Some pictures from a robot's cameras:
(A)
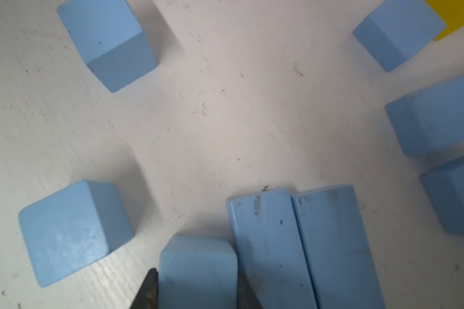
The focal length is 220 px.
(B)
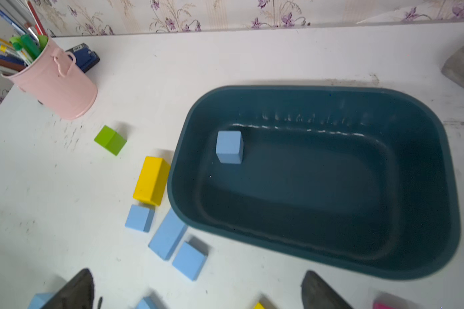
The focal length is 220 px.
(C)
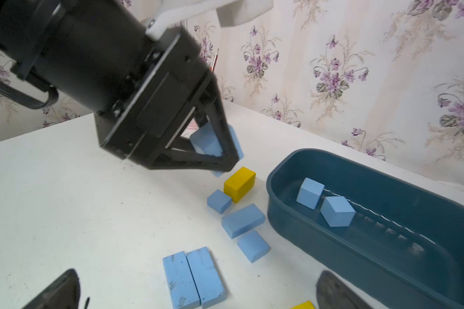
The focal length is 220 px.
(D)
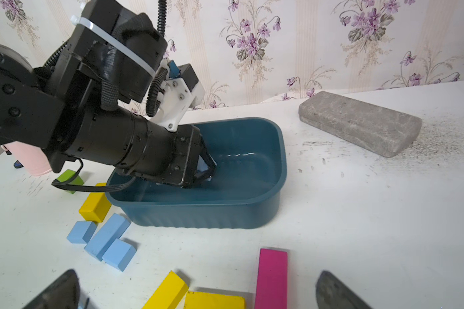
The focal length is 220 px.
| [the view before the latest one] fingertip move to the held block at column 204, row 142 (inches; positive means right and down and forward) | [+0.1, -1.0, +3.2] |
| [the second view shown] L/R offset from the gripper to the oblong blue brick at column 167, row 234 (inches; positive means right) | -1.6 |
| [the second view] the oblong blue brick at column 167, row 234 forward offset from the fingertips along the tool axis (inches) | 5.8 |
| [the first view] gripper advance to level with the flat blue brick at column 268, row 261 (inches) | 0.4 |
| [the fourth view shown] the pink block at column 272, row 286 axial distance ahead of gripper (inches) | 3.3 |
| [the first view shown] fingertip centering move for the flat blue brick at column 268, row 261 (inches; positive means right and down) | [+1.2, +0.0] |
